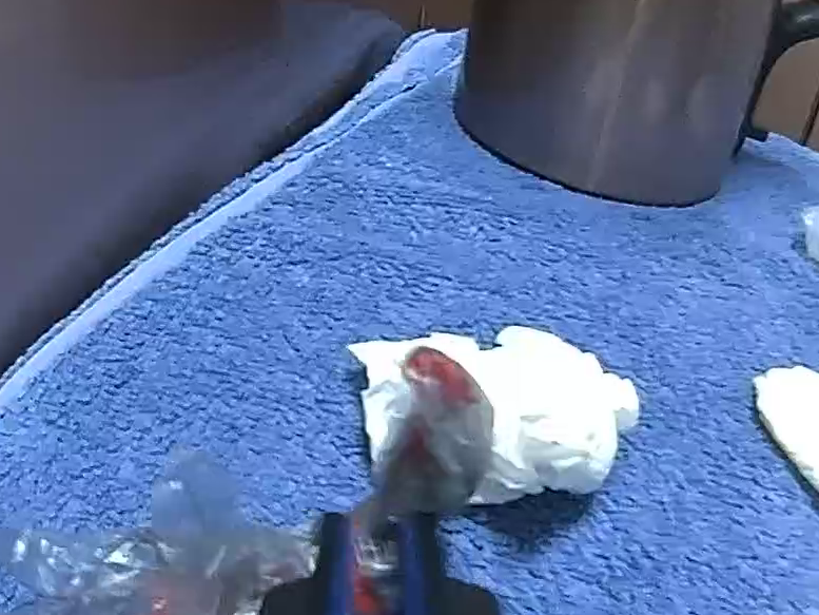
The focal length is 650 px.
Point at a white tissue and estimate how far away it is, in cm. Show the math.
Pixel: (560, 409)
Edge pixels: (490, 348), (507, 501)
Apparent size = √((507 - 490)² + (501 - 348)²) = 154 px
True size ≈ 3.6 cm
Depth = focal length × true size / apparent size = 650 × 3.6 / 154 = 15.2 cm
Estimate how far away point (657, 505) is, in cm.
15.6
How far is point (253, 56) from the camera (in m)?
0.25
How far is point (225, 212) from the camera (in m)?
0.24
